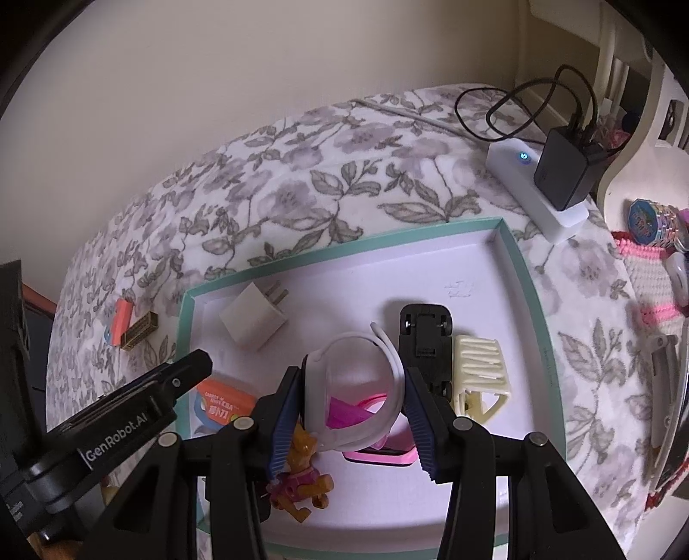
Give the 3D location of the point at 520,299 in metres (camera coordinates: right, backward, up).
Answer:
(0.126, -0.167, 0.003)

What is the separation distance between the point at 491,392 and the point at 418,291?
0.101 metres

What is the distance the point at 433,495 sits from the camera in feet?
0.467

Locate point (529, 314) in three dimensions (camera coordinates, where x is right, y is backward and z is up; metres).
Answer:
(0.128, -0.158, -0.008)

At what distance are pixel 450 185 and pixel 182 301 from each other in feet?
0.927

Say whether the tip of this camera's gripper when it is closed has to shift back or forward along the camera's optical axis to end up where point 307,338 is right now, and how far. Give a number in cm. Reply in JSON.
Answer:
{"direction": "forward", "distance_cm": 7.7}

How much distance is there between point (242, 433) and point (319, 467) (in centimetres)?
13.1

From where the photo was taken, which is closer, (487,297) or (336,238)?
(487,297)

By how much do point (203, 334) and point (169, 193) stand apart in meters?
0.324

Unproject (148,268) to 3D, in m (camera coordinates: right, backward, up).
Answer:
(-0.296, -0.306, 0.052)

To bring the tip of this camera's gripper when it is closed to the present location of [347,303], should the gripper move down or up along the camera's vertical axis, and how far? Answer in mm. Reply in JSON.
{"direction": "up", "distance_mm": 37}

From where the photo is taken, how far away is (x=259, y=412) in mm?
80

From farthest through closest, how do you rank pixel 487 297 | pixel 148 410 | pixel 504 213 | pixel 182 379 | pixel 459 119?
pixel 459 119 → pixel 504 213 → pixel 487 297 → pixel 182 379 → pixel 148 410

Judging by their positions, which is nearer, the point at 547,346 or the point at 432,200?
the point at 547,346

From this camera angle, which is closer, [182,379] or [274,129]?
[182,379]

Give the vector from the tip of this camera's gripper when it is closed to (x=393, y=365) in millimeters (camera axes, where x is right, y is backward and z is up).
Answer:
(19, 10, 8)

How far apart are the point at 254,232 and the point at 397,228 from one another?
148 millimetres

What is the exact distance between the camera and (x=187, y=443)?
0.064 meters

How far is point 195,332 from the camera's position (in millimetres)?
228

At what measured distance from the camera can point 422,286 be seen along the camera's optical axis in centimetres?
19.8

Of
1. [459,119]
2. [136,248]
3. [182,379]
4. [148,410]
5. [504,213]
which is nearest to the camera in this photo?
[148,410]

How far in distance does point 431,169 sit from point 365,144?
0.090m

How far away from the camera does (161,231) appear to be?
329mm

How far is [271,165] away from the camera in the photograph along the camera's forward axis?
30.4 centimetres

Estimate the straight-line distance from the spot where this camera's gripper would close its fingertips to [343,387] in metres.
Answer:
0.062

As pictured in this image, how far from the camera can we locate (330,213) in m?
0.244

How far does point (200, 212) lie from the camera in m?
0.310
